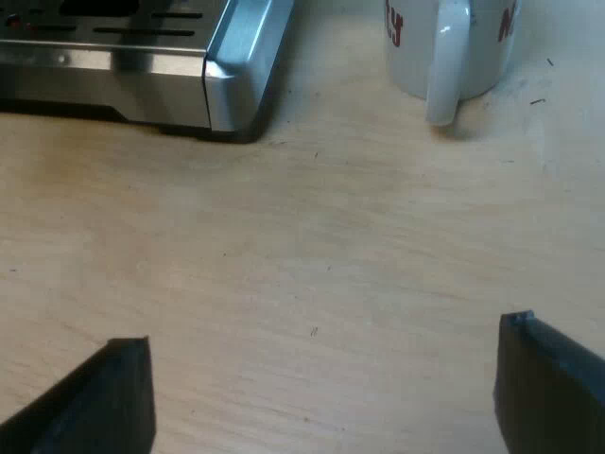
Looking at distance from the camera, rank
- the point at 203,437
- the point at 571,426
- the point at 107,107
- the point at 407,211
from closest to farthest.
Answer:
the point at 571,426, the point at 203,437, the point at 407,211, the point at 107,107

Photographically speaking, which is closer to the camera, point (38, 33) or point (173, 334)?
point (173, 334)

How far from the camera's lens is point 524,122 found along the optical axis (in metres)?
0.354

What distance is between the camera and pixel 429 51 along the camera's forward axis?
33.3 centimetres

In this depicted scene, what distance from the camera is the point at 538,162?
13.29 inches

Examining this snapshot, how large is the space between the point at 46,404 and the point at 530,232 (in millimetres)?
282

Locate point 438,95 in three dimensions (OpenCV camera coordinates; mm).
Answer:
(69, -78, 315)

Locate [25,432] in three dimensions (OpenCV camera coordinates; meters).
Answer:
(-0.035, 0.024, 0.072)

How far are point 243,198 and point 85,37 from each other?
0.452 feet

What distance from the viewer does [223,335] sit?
0.302 metres

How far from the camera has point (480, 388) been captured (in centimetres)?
27.3

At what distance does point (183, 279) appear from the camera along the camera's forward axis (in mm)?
322

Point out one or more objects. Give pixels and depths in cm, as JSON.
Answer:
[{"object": "white mug", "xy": [454, 43], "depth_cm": 29.4}]

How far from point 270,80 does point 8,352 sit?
0.232 meters

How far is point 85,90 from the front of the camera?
363mm

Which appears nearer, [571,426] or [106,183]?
[571,426]

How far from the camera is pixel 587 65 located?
37.3 centimetres

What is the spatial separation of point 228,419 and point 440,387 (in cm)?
10.3
